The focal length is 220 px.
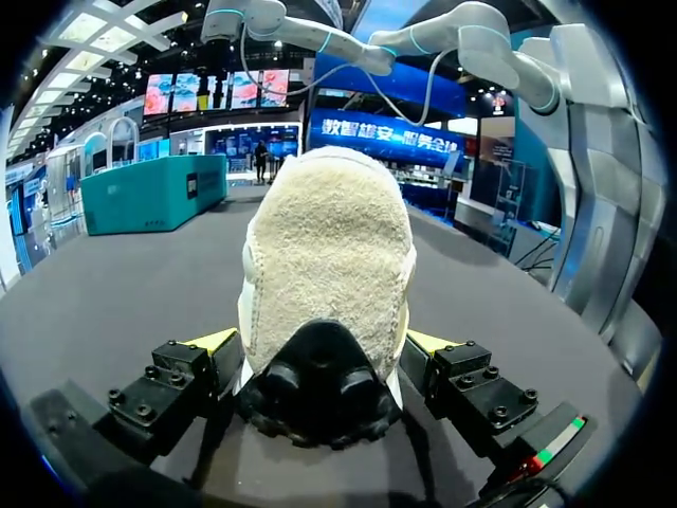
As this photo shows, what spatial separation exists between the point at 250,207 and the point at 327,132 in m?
1.935

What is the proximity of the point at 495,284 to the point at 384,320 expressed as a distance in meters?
0.277

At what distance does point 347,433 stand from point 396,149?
2.565m

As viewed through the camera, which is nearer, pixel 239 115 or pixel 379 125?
pixel 379 125

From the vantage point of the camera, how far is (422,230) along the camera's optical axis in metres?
0.431

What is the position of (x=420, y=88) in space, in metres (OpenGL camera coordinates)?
(0.988, 1.836, -1.847)

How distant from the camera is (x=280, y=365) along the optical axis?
49 millimetres

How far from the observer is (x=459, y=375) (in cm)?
6.3

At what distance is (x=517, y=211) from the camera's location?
5.232ft

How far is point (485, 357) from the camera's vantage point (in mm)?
64

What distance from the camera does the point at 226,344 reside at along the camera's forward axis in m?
0.085

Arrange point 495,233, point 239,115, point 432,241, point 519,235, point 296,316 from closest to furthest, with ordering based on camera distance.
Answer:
point 296,316 → point 432,241 → point 519,235 → point 495,233 → point 239,115

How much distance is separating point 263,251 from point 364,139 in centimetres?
244.1

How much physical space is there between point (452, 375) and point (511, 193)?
8.119 ft

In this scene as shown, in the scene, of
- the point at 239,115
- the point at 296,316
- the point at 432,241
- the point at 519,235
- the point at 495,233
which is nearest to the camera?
the point at 296,316

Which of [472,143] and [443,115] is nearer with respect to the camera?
[443,115]

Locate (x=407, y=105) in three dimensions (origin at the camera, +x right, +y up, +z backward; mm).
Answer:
(902, 1756, -2125)

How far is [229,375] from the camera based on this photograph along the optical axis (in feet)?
0.277

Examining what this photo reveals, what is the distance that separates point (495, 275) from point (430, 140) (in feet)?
8.202

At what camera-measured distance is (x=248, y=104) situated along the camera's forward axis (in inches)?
167.57

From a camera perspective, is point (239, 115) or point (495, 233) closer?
point (495, 233)

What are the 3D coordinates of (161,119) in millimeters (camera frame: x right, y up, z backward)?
(-4627, 3647, -3901)

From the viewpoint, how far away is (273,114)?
4.845 meters
